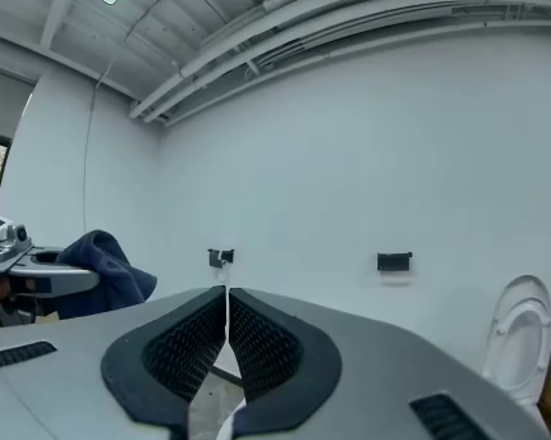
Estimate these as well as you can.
How far is the point at [257, 284] from me, looking through this camera?
A) 235.6 centimeters
B) 132.5 centimeters
Answer:
B
Answer this for the image: the point at [73, 306] closer to the camera than the point at [362, 292]?
A) No
B) Yes
Answer:
B
At what distance from the camera does the point at [201, 44] appear?
A) 79.6 centimeters
B) 119.6 centimeters
Answer:
B
Kindly provide the distance between the point at [73, 306] and the point at [321, 192].
A) 69.3 centimeters
B) 122.5 centimeters
Answer:
B
What depth does the camera see the point at [59, 131] at?
A) 219.3 centimeters
B) 59.1 centimeters
C) 141.6 centimeters
D) 91.5 centimeters
Answer:
D
What distance separates the point at [321, 192] from the camera?
A) 122.0 centimeters
B) 73.1 centimeters
C) 43.8 centimeters
D) 26.2 centimeters
Answer:
A
The point at [178, 49] is how far from the camera?
A) 121.0 centimeters
B) 194.1 centimeters
Answer:
A
